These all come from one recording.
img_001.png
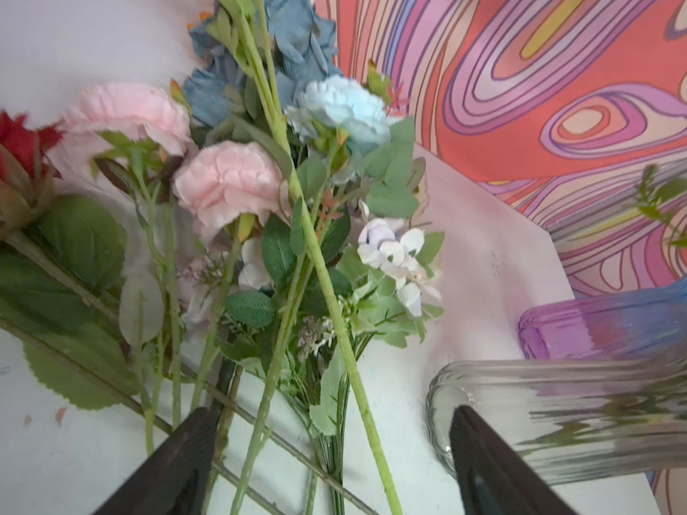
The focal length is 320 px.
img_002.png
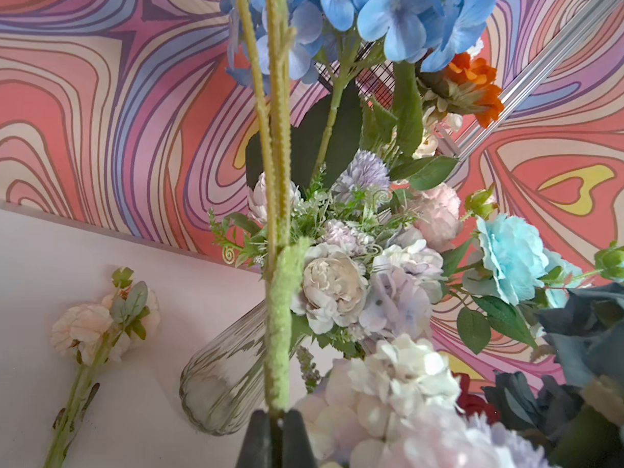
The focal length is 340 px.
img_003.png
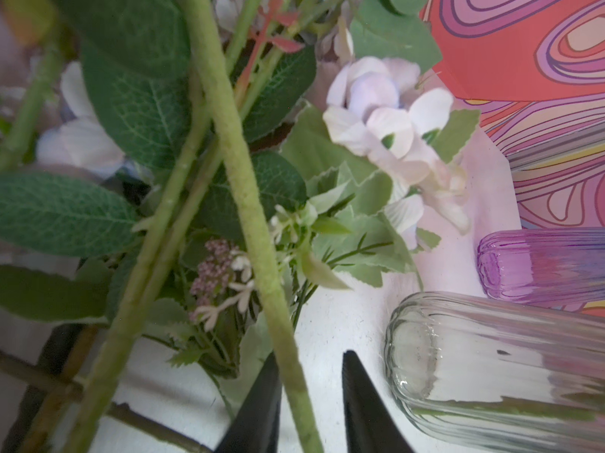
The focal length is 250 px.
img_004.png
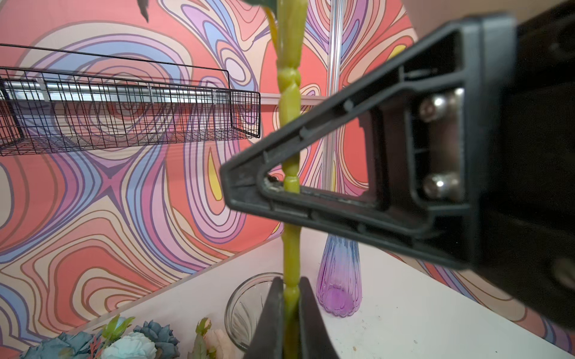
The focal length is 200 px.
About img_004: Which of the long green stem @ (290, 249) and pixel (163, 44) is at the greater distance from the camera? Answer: Pixel (163, 44) is more distant.
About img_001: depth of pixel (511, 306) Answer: Around 511 mm.
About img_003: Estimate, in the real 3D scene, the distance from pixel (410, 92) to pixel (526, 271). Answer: Approximately 359 mm.
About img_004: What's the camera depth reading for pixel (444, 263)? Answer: Depth: 66 mm.
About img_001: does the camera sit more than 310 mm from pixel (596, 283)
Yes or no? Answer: yes
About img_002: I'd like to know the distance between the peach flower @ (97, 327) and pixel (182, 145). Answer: Estimated: 298 mm.
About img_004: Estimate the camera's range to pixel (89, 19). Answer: 379 mm from the camera.
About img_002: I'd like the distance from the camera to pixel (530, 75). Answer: The camera is 799 mm from pixel (530, 75).
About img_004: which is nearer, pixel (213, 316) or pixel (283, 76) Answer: Looks like pixel (283, 76).
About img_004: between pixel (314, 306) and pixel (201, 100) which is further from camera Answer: That's pixel (201, 100).
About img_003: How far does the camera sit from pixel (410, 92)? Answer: About 88 mm.
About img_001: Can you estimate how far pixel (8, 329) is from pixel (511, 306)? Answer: ~559 mm
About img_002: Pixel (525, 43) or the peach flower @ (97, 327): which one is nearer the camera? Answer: The peach flower @ (97, 327) sits closer.
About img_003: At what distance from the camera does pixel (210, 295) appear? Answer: Maybe 82 mm.
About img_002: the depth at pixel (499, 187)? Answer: 794 mm from the camera.
